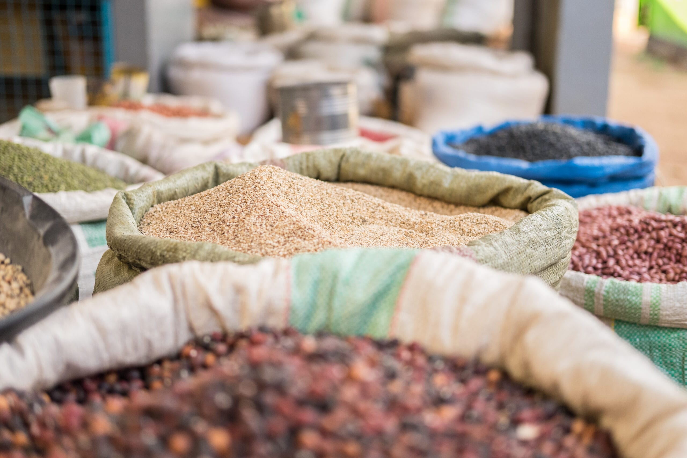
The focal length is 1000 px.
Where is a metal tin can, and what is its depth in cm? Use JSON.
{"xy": [319, 112], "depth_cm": 197.1}
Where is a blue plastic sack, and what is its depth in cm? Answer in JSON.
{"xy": [556, 165], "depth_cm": 165.1}
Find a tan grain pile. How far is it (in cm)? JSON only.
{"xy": [303, 217], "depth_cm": 130.9}
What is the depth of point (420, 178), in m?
1.481
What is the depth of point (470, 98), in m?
2.609
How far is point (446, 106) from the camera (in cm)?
263.5
